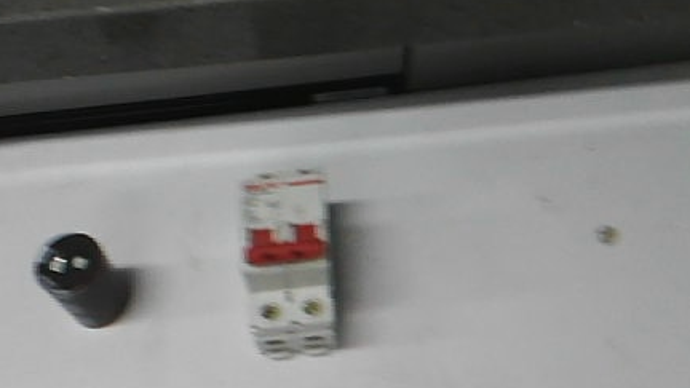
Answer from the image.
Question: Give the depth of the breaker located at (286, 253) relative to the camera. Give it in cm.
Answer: 30.5 cm

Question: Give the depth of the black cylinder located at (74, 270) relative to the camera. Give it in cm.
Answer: 34.0 cm

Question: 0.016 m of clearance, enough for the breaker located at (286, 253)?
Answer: No

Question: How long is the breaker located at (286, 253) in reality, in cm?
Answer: 8.1 cm

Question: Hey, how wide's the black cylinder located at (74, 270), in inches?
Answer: 1.1 in

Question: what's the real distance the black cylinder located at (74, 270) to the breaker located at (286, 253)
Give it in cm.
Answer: 9.8 cm

